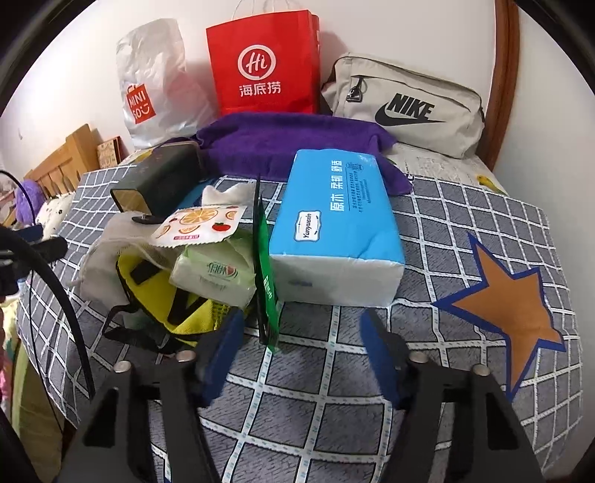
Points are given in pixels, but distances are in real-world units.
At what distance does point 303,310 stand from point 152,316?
112mm

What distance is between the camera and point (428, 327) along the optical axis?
0.148 metres

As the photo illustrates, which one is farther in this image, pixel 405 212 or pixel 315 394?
pixel 405 212

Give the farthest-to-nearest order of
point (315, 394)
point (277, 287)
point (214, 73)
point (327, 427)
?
point (214, 73), point (277, 287), point (315, 394), point (327, 427)

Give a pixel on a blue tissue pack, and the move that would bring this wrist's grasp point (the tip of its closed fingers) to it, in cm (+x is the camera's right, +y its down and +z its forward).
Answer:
(337, 238), offset (2.1, -4.5, 1.1)

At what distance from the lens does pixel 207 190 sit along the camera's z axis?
0.183 m

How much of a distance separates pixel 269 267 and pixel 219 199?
83 mm

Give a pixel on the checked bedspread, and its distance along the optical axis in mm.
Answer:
(465, 230), 223 mm

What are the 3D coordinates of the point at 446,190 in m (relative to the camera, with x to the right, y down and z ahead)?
(0.199, -0.085, 0.261)

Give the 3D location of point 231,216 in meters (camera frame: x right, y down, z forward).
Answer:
(-0.049, -0.025, 0.153)

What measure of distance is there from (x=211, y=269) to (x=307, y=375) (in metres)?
0.093

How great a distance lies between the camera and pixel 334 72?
0.395m

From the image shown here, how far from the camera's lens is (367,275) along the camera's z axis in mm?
141

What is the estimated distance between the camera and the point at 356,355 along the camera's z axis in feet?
0.477

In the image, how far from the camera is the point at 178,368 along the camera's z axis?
0.063 meters

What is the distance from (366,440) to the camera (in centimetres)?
9.5

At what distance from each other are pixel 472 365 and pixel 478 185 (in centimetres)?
31.3

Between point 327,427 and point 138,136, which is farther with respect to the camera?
point 138,136

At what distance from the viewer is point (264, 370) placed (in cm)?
14.2
